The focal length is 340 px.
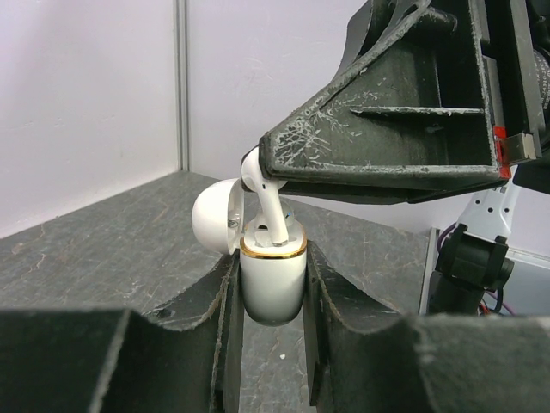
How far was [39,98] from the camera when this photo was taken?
0.630 m

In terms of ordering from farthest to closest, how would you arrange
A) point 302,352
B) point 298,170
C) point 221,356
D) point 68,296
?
point 68,296 > point 302,352 > point 298,170 > point 221,356

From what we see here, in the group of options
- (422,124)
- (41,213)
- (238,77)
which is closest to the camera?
(422,124)

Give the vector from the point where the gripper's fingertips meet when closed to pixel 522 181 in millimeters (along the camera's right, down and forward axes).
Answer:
(171, -37, 83)

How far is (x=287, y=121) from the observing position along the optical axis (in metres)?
0.102

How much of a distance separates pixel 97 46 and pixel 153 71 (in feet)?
0.531

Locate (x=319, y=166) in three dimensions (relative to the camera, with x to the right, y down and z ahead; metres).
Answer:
(0.012, -0.013, 0.102)

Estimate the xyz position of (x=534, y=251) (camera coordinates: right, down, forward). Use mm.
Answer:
(549, 94, 718)

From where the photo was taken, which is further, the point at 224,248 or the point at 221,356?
the point at 224,248

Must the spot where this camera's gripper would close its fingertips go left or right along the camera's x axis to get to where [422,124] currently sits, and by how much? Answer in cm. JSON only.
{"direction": "right", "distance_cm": 5.3}

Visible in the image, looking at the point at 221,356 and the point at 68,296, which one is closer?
the point at 221,356

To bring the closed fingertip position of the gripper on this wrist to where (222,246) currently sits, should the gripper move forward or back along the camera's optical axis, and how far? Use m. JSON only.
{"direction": "back", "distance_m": 0.041}

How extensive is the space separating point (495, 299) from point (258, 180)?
0.590 m

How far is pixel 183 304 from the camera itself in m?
0.083

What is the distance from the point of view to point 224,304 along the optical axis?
0.282 feet

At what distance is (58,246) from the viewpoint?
0.595m

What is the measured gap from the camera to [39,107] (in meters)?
0.634

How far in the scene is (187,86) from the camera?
3.108ft

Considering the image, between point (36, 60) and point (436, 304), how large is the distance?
809mm

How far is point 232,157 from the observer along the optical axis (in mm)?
963

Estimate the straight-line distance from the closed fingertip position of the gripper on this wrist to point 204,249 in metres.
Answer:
0.507

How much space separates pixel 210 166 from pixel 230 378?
96.0 cm

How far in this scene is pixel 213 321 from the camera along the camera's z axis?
0.235 feet

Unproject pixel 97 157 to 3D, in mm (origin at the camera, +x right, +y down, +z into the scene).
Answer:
(-423, -118, 776)

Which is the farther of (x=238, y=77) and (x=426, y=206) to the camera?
(x=238, y=77)

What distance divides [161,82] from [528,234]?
94.8cm

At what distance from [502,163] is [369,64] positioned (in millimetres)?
61
